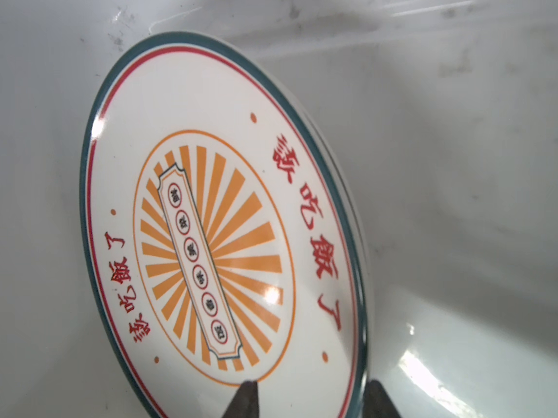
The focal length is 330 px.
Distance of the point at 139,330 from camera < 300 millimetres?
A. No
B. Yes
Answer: B
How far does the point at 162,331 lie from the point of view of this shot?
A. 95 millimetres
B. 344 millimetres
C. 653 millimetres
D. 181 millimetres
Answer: D
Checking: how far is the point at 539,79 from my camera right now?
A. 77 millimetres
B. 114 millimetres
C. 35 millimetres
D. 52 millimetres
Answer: A
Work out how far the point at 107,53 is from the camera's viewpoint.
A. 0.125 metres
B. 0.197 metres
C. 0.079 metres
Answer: B
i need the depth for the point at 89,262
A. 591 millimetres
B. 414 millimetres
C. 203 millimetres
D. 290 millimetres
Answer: C
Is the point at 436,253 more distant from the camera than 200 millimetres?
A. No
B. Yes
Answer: A
